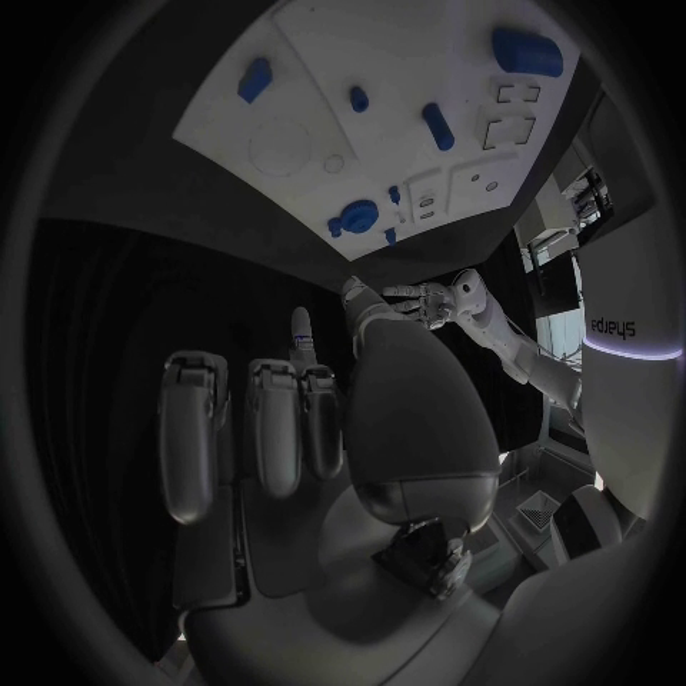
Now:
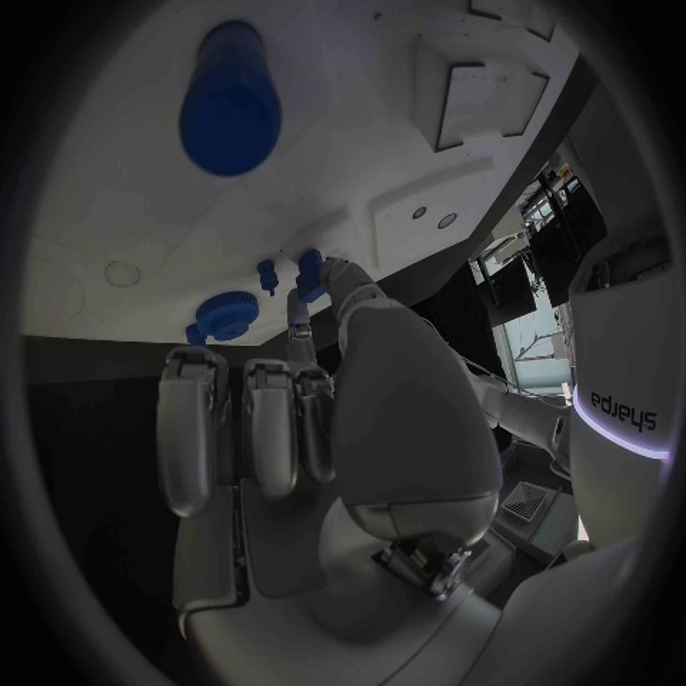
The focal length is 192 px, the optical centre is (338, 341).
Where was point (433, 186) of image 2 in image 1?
[483, 164]
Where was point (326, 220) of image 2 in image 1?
[429, 172]
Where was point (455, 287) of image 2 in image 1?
[503, 269]
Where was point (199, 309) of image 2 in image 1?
[345, 208]
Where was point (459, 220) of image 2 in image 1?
[500, 188]
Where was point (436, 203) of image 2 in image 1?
[484, 174]
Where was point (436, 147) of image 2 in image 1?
[483, 148]
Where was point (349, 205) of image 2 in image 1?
[441, 167]
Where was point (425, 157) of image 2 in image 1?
[478, 151]
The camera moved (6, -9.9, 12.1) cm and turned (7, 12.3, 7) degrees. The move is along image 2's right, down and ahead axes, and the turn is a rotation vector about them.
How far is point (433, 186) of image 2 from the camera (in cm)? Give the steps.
In image 1: (483, 164)
Lens distortion: too large to triangulate
Depth ≈ 11.3 cm
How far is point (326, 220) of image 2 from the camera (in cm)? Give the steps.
In image 1: (429, 172)
Lens distortion: too large to triangulate
Depth ≈ 12.1 cm
